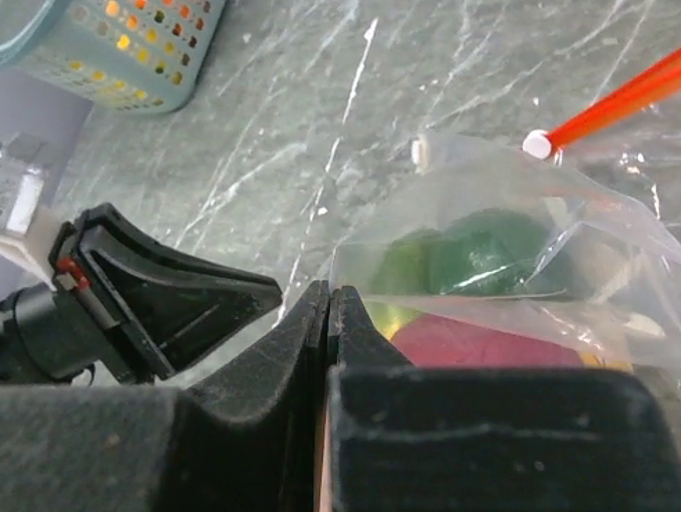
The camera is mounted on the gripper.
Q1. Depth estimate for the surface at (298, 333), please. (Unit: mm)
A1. 102 mm

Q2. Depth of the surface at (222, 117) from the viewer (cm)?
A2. 55.8 cm

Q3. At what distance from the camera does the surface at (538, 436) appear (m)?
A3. 0.032 m

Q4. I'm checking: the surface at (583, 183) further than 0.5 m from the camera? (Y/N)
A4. N

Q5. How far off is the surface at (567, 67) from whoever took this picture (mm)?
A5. 333 mm

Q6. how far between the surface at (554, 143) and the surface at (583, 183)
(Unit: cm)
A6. 2.8 cm

